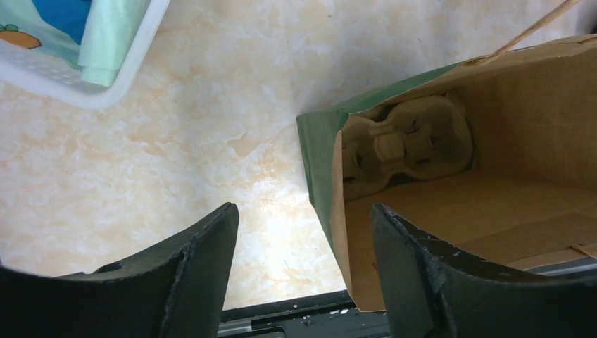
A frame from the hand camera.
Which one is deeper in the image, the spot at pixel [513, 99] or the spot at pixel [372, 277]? spot at pixel [513, 99]
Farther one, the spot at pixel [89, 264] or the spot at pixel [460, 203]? spot at pixel [89, 264]
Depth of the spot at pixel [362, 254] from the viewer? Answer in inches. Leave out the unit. 9.0
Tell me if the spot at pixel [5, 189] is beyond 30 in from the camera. No.
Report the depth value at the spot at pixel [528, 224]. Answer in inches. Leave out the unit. 8.5
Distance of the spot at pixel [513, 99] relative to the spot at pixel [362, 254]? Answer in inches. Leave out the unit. 8.5
